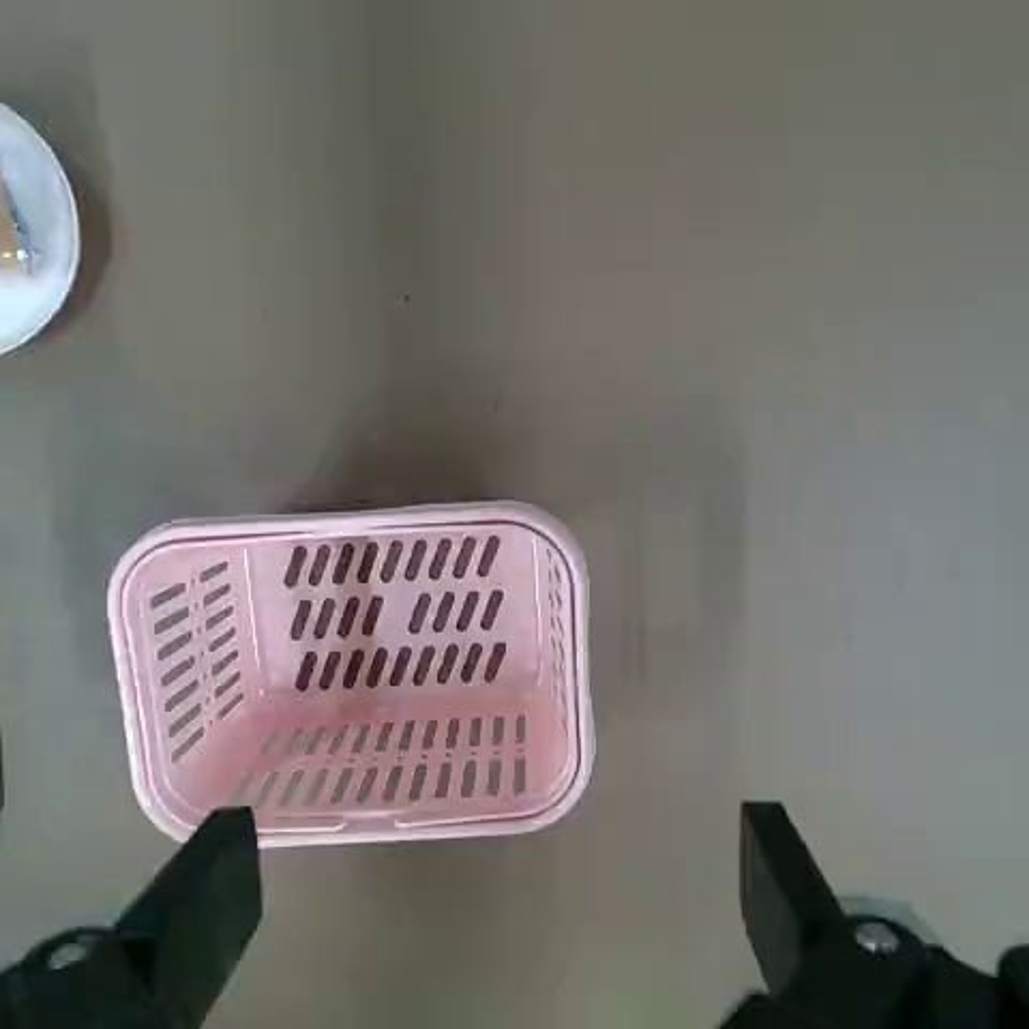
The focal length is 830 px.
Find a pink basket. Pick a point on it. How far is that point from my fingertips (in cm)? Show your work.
Where the fingertips would meet: pixel (505, 809), depth ~ 15.6 cm
Pink basket: pixel (361, 676), depth ~ 63.6 cm
Ahead = object depth - fingertip depth = 63.6 - 15.6 = 48.0 cm
Right of the fingertips ~ -13.7 cm
Down from the fingertips ~ 6.6 cm
Total distance = sqrt(ahead**2 + right**2 + down**2) = sqrt(48.0**2 + (-13.7)**2 + 6.6**2) = 50.4 cm
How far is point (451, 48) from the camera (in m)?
0.567
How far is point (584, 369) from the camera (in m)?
0.602
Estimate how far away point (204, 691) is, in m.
0.561
